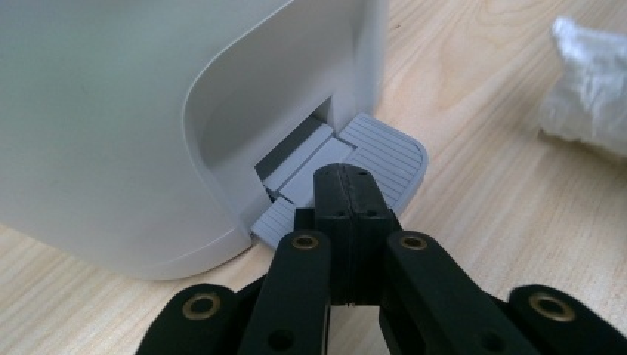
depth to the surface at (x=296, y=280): 5.8 cm
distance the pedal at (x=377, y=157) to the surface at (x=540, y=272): 6.6 cm
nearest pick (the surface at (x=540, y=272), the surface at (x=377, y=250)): the surface at (x=377, y=250)
